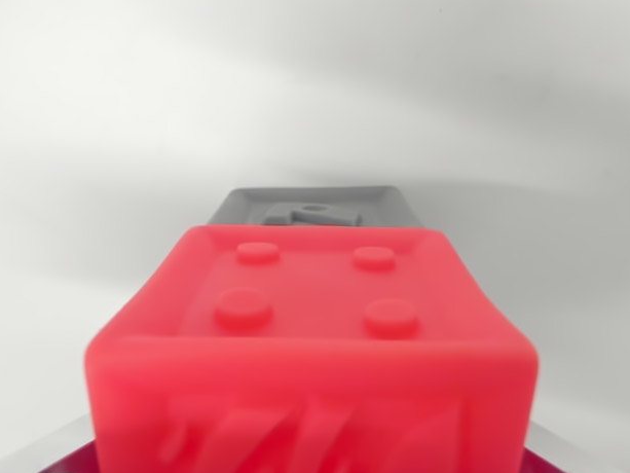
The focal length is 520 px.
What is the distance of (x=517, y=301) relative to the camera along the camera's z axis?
179mm

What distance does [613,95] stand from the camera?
15.9 centimetres

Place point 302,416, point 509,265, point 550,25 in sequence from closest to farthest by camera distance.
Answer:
point 302,416 < point 550,25 < point 509,265

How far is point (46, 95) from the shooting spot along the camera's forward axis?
0.162 metres

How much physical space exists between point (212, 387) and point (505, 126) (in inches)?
5.16

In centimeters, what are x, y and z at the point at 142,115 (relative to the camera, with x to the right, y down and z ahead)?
(-5.4, -3.8, 16.3)

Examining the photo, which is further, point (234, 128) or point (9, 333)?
point (9, 333)

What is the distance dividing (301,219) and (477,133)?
67mm

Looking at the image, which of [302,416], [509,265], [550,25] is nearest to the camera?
[302,416]

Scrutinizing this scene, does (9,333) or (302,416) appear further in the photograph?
(9,333)

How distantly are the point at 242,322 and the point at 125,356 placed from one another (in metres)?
0.015

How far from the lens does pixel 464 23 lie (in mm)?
154

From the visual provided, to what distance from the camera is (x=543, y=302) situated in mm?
179

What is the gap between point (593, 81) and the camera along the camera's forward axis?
158 millimetres

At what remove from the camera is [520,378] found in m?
0.067

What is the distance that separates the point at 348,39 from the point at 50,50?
89mm

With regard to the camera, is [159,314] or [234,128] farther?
[234,128]

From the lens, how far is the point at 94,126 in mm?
165

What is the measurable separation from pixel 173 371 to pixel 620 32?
159 mm

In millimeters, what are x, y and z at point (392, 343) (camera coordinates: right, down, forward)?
(10, 14, 67)

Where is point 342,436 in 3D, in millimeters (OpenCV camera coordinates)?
(4, 26, 69)

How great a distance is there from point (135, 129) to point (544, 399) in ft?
0.556

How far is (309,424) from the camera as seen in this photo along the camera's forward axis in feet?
0.223
